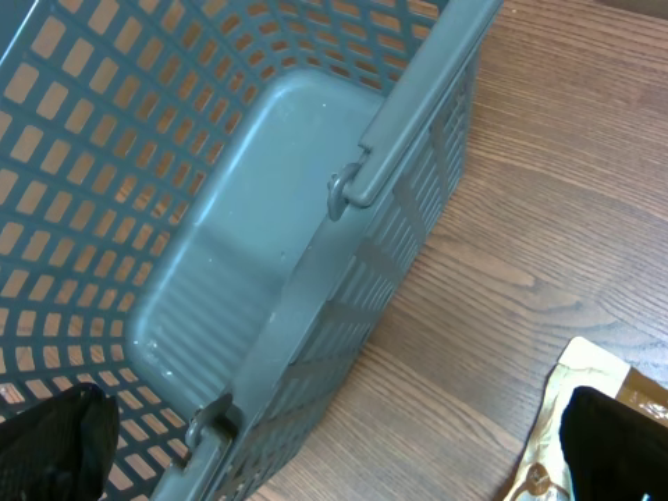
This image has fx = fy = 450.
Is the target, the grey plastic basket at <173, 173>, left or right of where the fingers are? Left.
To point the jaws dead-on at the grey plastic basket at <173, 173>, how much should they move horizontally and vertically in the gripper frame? 5.9 in to the left and 2.1 in down.
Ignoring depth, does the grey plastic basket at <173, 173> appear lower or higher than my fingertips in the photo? Higher.
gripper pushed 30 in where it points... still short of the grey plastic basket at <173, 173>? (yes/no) No.
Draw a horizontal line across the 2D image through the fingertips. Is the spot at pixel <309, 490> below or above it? Below.
